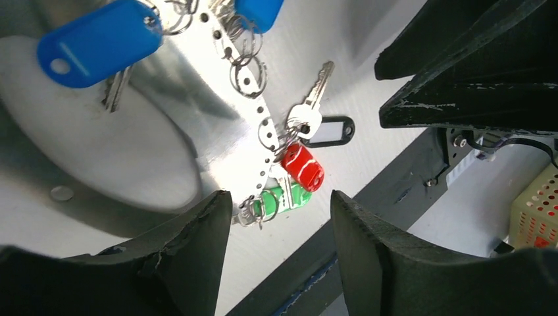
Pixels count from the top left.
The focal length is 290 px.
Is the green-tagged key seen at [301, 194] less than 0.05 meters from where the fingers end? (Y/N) N
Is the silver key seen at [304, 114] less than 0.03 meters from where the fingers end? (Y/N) N
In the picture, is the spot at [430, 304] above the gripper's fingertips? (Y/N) N
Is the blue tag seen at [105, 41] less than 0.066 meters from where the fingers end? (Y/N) N
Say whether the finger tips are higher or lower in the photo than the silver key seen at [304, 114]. lower
